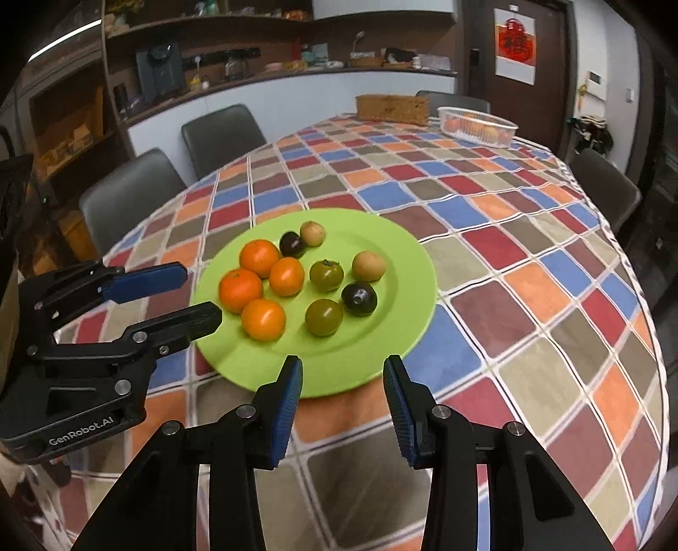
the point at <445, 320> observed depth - 0.207 m.
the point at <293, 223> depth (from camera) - 0.291 m.
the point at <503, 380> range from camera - 0.164 m.
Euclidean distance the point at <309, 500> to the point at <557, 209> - 0.539 m.
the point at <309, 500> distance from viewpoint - 0.122 m.
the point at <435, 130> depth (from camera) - 0.678 m.
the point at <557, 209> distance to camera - 0.337 m.
